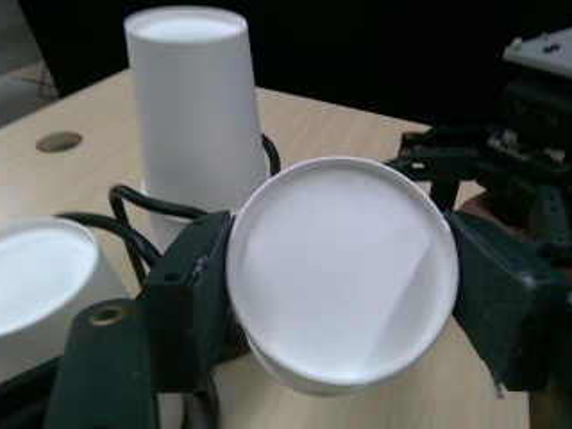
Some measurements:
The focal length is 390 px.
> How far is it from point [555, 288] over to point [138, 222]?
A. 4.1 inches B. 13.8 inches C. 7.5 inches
B
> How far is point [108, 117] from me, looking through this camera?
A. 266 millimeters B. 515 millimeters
B
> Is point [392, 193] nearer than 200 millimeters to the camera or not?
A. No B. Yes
B
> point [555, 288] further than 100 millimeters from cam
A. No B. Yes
A
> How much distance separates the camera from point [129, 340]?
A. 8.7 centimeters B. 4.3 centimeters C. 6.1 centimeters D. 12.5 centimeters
C
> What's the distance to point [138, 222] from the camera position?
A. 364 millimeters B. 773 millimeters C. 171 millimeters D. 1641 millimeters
A
